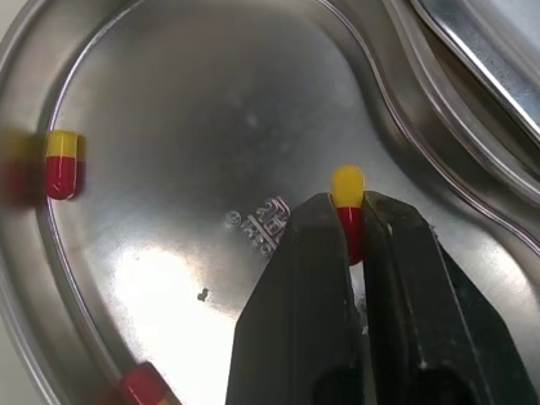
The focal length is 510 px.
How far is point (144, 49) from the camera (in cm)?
14.1
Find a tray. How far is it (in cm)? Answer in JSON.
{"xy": [230, 54], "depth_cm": 14.1}
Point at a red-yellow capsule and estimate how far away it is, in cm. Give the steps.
Location: (63, 147)
Edge pixels: (63, 130), (63, 199)
Size in the image = 199 - 130 = 69 px
Physical size: about 1.7 cm
Depth = focal length * physical size / size in the image = 510 * 1.7 / 69 = 12.6 cm
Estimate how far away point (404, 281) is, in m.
0.068
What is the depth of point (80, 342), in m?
0.119
